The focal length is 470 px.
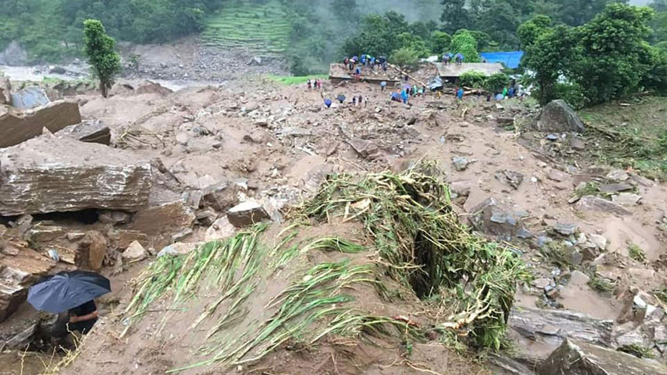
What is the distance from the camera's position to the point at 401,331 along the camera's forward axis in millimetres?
2076

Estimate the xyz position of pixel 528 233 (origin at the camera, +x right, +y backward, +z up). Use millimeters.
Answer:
(3270, -7812, -766)

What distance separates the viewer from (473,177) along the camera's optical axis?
998 cm

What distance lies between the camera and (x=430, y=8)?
46.1 meters

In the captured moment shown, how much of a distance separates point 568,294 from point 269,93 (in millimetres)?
14077

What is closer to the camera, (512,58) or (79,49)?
(512,58)

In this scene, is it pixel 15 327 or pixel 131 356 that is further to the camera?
pixel 15 327

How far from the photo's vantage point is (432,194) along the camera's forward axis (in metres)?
3.11

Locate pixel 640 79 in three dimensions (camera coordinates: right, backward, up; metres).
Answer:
(9.37, -14.22, 3.31)

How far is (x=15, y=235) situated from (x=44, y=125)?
2983mm

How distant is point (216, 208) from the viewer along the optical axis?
7836 mm

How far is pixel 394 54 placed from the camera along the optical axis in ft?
72.7

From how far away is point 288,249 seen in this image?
240 centimetres

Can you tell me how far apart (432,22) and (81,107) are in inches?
1028

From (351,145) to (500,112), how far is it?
581 centimetres

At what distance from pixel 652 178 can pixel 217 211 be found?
9.16 meters

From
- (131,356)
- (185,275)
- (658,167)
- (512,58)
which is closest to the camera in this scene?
(131,356)

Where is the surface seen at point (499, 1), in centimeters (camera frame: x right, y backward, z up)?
(1108, -3116, 1242)

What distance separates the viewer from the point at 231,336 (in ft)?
6.43

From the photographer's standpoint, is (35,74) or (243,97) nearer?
(243,97)

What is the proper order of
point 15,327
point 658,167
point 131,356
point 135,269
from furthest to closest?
1. point 658,167
2. point 135,269
3. point 15,327
4. point 131,356

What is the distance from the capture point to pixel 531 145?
11.9m

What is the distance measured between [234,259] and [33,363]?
3253mm
